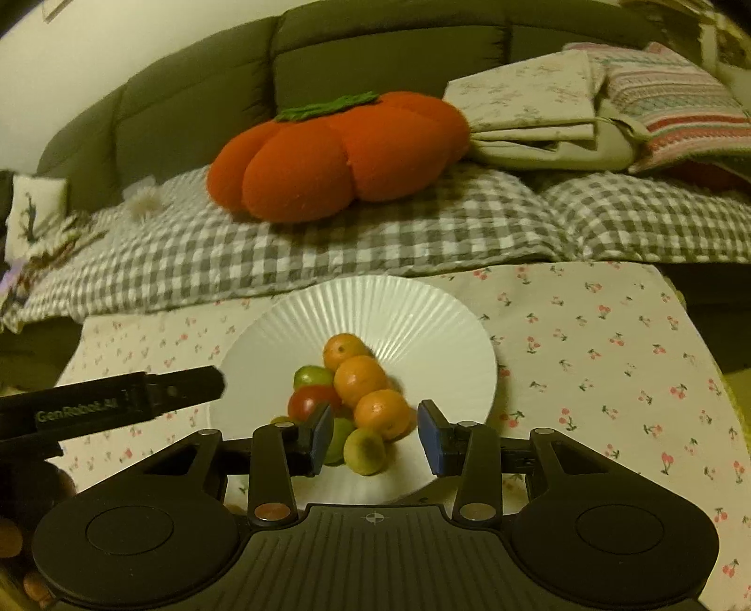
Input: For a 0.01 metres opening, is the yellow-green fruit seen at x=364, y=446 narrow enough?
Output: No.
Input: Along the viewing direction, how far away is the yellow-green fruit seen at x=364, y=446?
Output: Around 0.192 metres.
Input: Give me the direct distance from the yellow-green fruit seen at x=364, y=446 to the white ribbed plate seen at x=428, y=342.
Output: Around 0.110 metres.
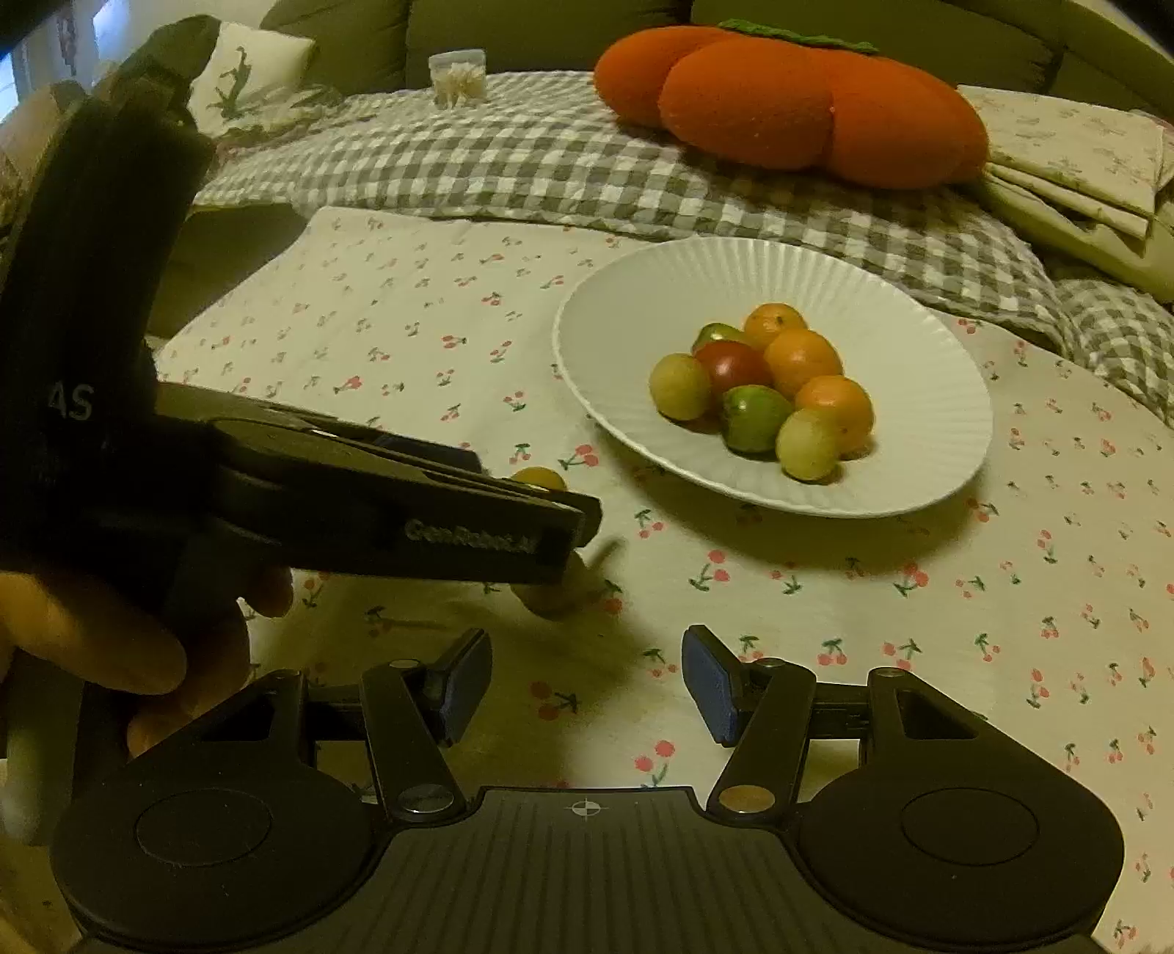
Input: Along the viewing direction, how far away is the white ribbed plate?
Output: Around 0.274 metres.
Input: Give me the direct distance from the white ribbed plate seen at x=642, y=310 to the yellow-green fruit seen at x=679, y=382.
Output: Around 0.084 metres.
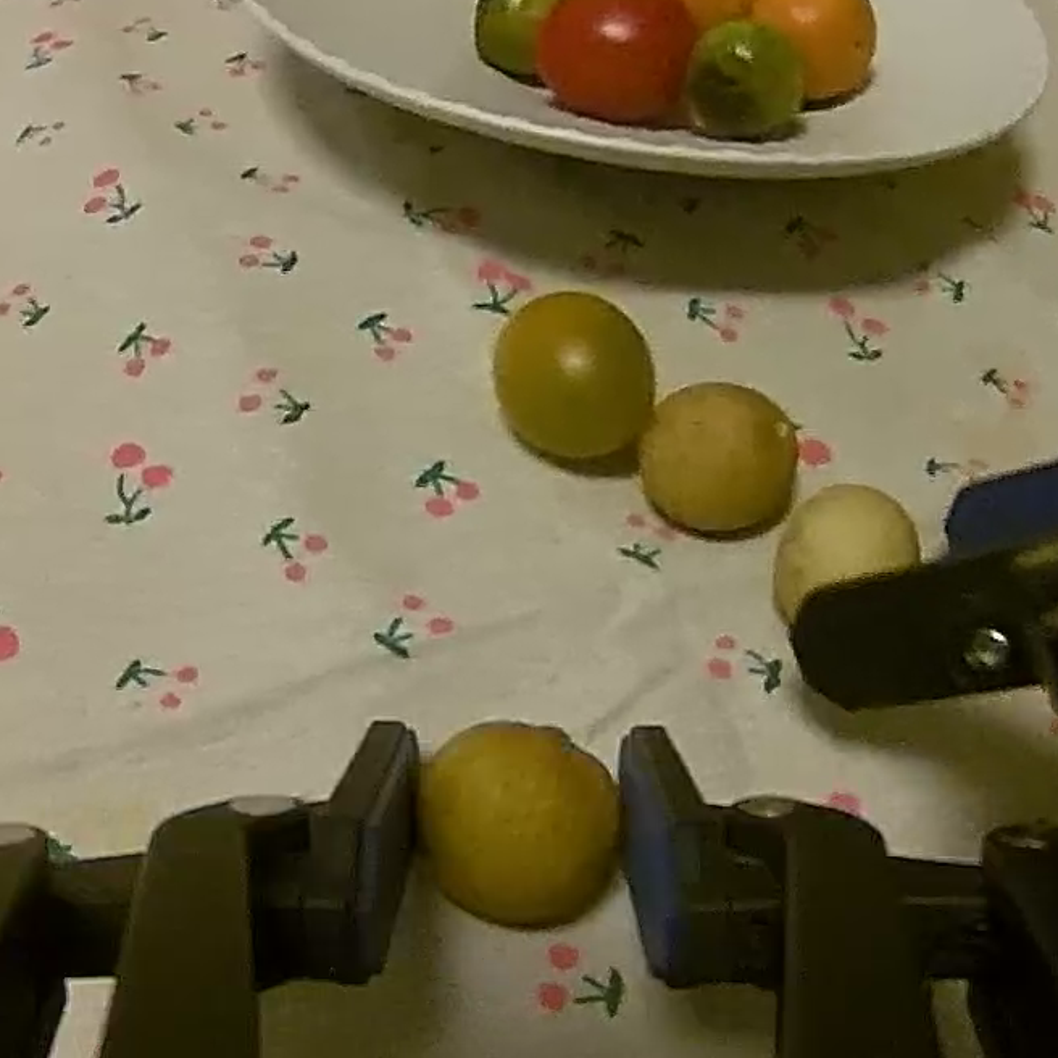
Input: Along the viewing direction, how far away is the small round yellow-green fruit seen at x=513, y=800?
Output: Around 0.142 metres.
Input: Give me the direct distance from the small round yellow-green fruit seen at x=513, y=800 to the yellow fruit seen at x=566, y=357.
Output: Around 0.088 metres.
